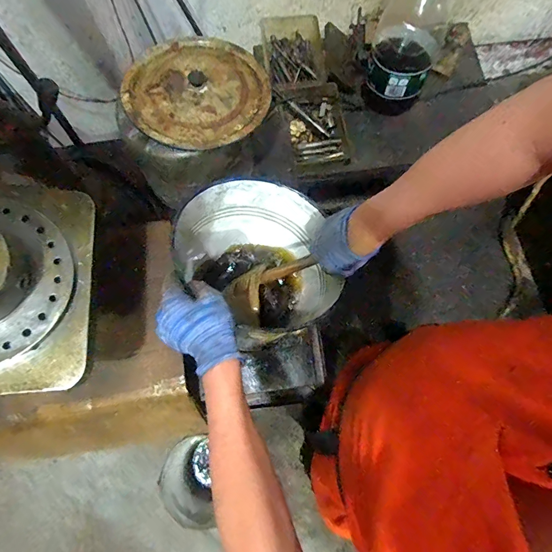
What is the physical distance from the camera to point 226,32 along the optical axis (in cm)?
124.1

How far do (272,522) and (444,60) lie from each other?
4.281ft

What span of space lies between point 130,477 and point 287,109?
1.37m

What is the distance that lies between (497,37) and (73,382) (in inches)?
73.29

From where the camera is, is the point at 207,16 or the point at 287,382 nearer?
the point at 287,382

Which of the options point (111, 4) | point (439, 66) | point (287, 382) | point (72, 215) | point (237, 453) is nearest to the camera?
point (237, 453)

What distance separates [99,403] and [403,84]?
3.459ft

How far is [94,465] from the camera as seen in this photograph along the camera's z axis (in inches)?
50.97

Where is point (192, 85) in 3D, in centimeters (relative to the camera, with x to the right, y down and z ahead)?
(-14.6, -33.2, 63.1)

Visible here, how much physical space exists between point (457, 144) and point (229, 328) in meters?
0.28

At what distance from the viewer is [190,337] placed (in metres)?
0.39

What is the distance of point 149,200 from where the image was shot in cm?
75.4

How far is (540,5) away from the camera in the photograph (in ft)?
4.33

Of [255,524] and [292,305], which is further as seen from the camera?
[292,305]

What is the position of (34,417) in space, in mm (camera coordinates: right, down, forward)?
(-427, 250, 640)

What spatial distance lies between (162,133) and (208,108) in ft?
0.30

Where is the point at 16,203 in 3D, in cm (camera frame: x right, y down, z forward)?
(-34.4, -9.7, 47.8)

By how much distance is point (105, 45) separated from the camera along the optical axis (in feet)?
3.16

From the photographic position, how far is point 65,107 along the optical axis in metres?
1.19

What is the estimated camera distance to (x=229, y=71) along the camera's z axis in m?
0.67

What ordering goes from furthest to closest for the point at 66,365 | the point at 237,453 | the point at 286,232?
the point at 286,232 → the point at 66,365 → the point at 237,453

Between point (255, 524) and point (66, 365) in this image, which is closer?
point (255, 524)

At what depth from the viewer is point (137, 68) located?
65.5 cm
